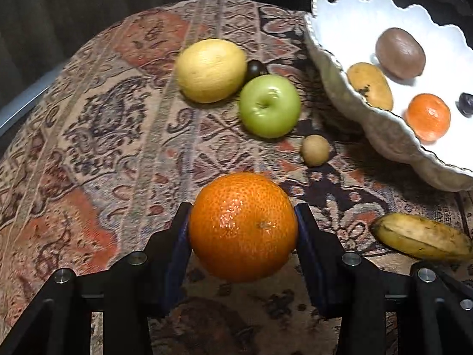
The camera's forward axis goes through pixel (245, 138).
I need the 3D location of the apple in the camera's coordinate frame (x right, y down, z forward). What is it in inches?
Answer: (0.7, -1.0, 7.3)
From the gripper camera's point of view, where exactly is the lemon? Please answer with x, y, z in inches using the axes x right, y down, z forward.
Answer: (-1.0, -2.2, 7.7)
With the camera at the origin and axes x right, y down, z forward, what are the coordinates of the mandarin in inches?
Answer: (6.3, -0.9, 7.3)
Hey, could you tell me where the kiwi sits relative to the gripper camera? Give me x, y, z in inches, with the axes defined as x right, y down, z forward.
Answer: (6.7, -3.8, 9.2)
